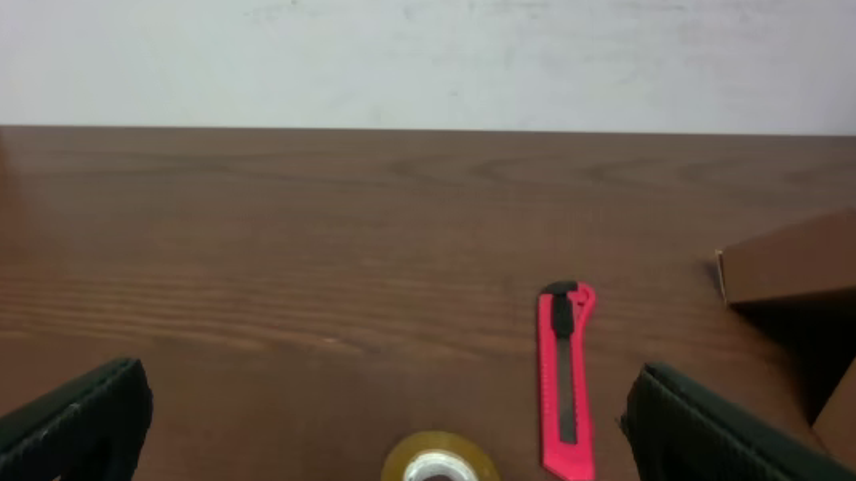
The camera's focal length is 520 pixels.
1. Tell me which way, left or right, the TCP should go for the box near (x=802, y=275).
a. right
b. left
a. right
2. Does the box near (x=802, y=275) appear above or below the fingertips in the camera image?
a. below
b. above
b. above
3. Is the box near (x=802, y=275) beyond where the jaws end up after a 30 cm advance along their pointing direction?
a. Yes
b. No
b. No
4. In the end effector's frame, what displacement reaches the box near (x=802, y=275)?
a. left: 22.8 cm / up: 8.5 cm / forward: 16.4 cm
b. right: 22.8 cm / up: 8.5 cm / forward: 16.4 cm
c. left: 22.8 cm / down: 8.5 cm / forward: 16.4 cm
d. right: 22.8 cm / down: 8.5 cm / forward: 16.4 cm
d. right: 22.8 cm / down: 8.5 cm / forward: 16.4 cm
